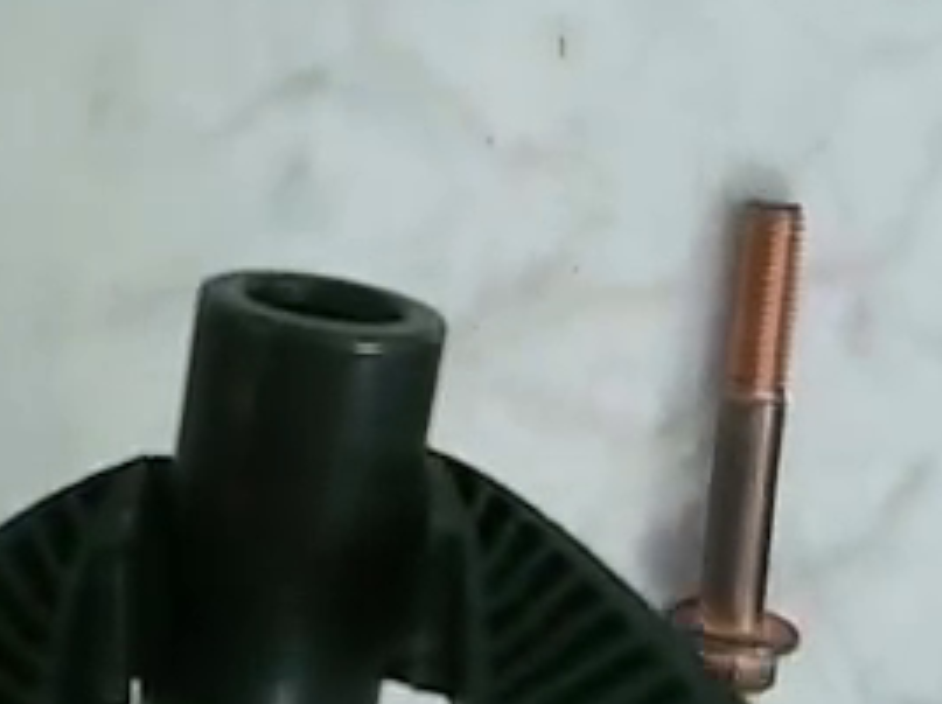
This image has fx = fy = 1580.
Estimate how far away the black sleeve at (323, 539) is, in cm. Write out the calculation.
Physical size ~ 2.2 cm
Edges: (158, 512), (421, 556)
Apparent size = sqrt((421 - 158)**2 + (556 - 512)**2) = 267 px
Distance from the camera = focal length * physical size / apparent size = 1580 * 2.2 / 267 = 13.0 cm
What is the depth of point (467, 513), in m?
0.125
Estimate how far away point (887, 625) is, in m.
0.246
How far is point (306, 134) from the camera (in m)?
0.230
